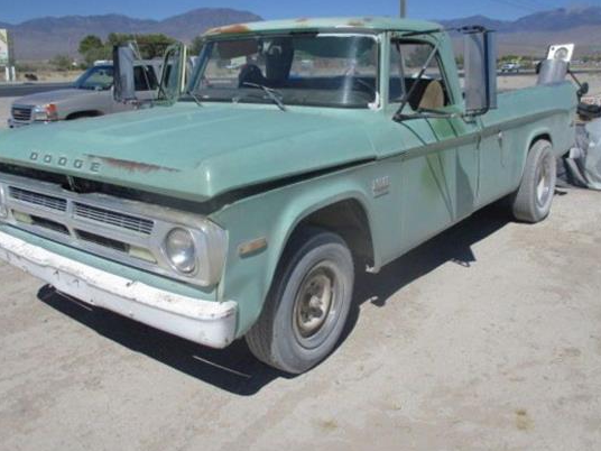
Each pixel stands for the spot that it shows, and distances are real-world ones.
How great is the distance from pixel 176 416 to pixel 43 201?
1.38m

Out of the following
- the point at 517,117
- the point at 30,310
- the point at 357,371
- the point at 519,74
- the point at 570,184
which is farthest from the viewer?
the point at 519,74

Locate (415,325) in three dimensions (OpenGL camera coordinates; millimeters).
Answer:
(774, -676, -3984)

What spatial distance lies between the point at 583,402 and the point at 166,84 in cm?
387

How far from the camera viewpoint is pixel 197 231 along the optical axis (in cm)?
249

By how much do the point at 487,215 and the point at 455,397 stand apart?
12.5 feet

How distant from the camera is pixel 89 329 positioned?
3.85 meters

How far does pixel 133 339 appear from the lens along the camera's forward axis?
12.2 ft

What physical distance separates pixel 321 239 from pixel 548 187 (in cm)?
418

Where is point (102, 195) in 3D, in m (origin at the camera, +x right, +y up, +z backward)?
(-0.98, 0.15, -2.88)

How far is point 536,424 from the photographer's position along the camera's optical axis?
296cm

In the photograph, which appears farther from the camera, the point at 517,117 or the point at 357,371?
the point at 517,117

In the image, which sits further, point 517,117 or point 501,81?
point 501,81

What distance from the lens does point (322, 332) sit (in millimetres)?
3478

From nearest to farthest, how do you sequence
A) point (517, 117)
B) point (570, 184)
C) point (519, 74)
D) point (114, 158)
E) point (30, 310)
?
point (114, 158) → point (30, 310) → point (517, 117) → point (570, 184) → point (519, 74)

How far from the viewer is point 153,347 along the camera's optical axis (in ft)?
11.9

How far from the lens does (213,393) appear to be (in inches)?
126

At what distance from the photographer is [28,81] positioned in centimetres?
4994

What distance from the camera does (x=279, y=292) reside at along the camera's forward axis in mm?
3034

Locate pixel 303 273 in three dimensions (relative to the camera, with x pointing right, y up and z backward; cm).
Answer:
(1, -25, -313)

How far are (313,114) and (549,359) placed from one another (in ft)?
6.77

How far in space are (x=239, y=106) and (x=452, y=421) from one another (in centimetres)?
238
